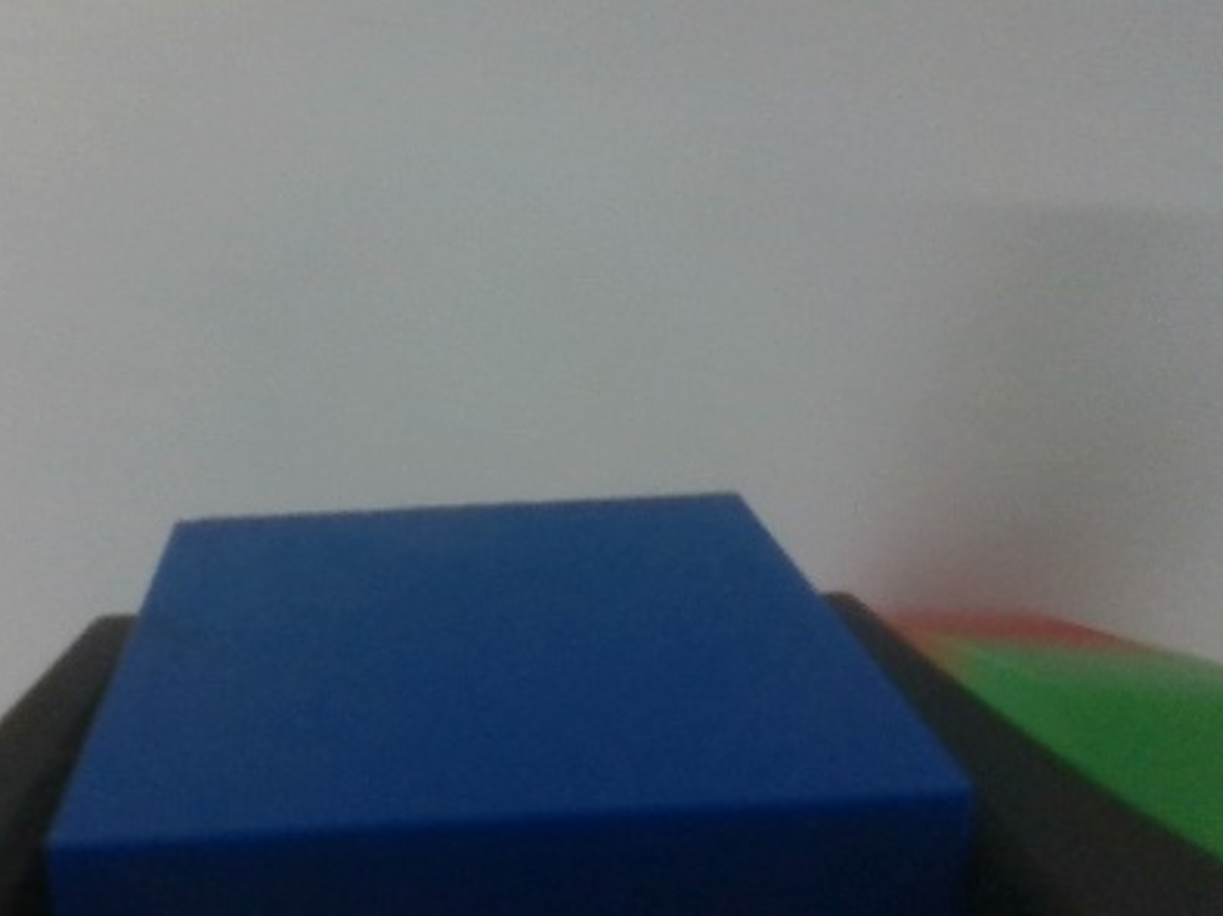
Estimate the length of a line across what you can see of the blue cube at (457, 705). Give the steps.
Actual span ≈ 5.6 cm
Endpoints: (103, 705), (905, 705)
Span in the image = 905 - 103 = 802 px
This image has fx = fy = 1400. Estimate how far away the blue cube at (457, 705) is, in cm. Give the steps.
Distance from the camera = focal length × actual span / span in the image = 1400 × 5.6 / 802 = 9.8 cm
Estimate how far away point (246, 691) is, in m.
0.10
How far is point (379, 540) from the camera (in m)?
0.14
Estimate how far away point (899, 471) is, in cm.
33.3
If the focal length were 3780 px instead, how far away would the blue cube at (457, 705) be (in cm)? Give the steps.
Distance from the camera = focal length × actual span / span in the image = 3780 × 5.6 / 802 = 26.4 cm
